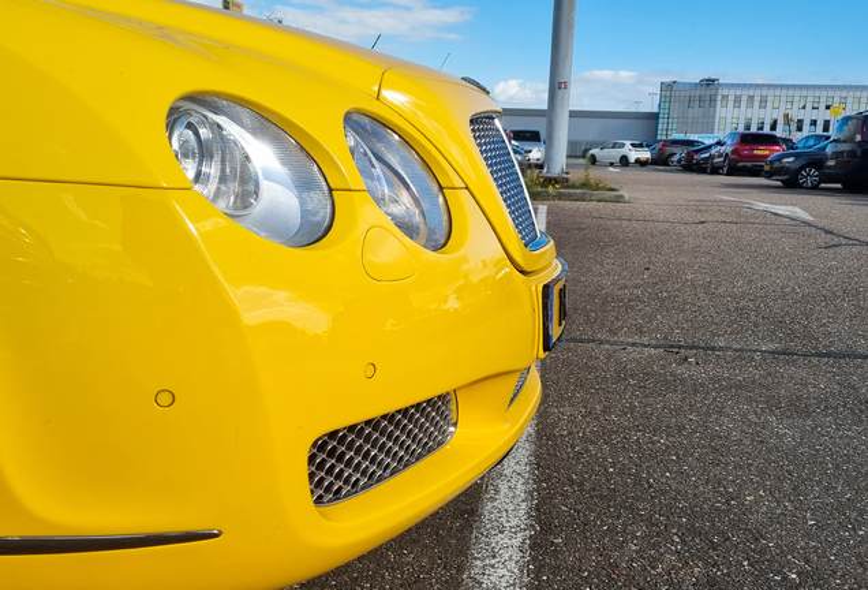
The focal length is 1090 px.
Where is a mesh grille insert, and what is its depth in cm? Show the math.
Location: (377, 448)
Edge pixels: (310, 482), (453, 410)
Apparent size = √((453 - 310)² + (482 - 410)²) = 160 px
Actual size ≈ 22.8 cm
Distance from the camera = focal length × actual size / apparent size = 1090 × 22.8 / 160 = 155.3 cm
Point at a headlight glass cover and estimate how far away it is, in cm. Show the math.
Location: (250, 170)
Edge pixels: (172, 105), (326, 231)
Apparent size = √((326 - 172)² + (231 - 105)²) = 199 px
Actual size ≈ 27.7 cm
Distance from the camera = focal length × actual size / apparent size = 1090 × 27.7 / 199 = 151.7 cm
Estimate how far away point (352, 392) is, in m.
1.51
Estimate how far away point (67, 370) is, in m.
1.46
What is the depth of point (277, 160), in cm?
153.4
